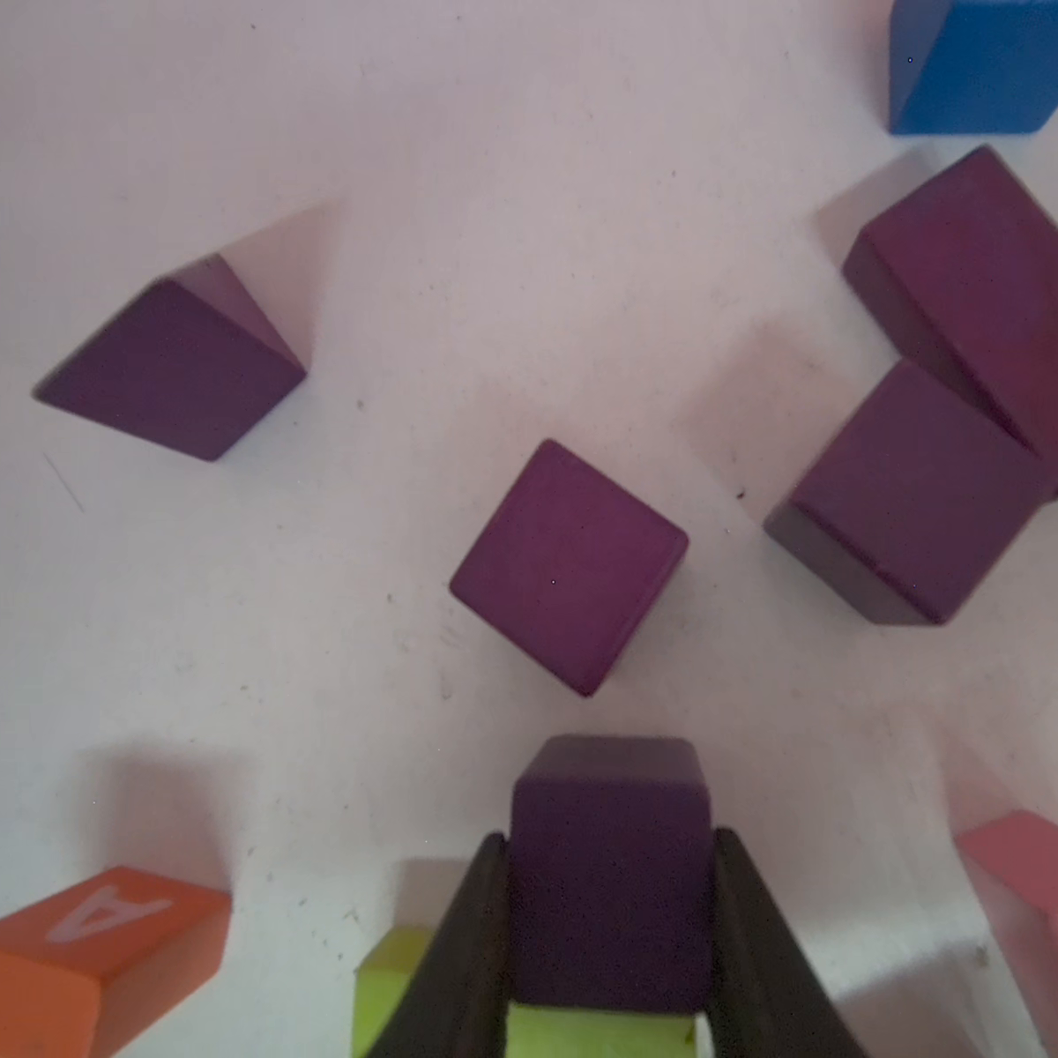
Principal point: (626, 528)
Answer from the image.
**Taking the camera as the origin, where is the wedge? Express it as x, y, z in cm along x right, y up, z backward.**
-8.5, 2.9, -11.6

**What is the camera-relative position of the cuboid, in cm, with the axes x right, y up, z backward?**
7.5, 3.7, -10.8

